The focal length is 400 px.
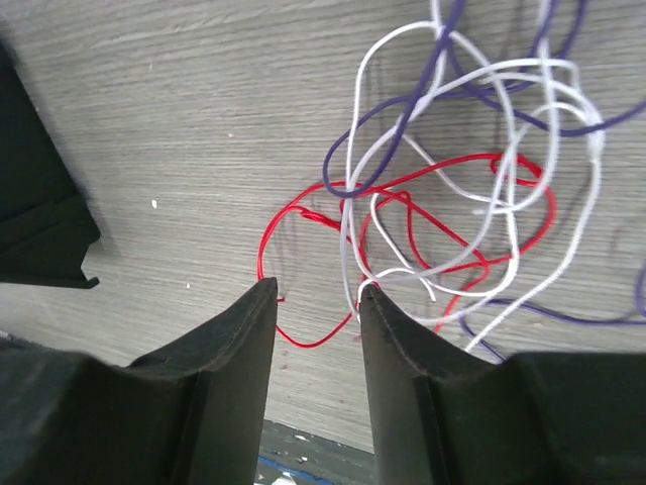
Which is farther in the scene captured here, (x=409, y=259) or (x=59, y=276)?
(x=59, y=276)

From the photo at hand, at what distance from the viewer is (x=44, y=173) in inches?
9.81

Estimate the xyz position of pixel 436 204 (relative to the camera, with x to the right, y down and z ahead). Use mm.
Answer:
(49, -16, 173)

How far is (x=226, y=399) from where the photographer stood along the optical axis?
0.07 m

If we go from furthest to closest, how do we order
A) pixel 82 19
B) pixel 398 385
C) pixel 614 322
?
1. pixel 82 19
2. pixel 614 322
3. pixel 398 385

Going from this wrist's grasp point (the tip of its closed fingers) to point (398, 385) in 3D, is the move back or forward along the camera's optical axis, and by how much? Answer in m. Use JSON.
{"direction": "back", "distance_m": 0.076}

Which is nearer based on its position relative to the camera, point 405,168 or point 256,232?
point 405,168

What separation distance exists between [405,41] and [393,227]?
3.12 inches

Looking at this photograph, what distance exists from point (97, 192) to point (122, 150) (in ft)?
0.16

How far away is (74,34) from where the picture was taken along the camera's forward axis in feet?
0.68

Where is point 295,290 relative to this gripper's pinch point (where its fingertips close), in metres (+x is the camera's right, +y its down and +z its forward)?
(-0.014, 0.011, 0.085)

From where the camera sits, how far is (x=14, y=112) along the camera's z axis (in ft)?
0.77

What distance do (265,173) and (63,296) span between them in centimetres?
27.5

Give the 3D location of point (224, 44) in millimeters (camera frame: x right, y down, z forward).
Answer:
(-45, -88, 176)

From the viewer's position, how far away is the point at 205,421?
0.06 meters

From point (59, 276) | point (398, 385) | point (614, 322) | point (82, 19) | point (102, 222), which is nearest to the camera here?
point (398, 385)

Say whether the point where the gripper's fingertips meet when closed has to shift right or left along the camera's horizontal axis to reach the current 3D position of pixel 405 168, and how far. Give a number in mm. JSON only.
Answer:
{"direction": "right", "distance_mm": 38}

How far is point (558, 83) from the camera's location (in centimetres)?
13.2

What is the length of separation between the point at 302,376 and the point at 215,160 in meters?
0.16

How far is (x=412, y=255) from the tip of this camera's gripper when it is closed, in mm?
62

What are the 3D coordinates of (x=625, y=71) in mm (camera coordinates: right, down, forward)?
(96, -55, 125)

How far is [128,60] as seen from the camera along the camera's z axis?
200mm

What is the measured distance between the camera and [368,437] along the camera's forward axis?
27.7 cm

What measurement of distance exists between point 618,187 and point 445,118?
67 mm

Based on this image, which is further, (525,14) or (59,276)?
(59,276)

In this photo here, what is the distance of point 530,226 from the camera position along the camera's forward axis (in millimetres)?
161

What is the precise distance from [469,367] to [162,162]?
0.21 metres
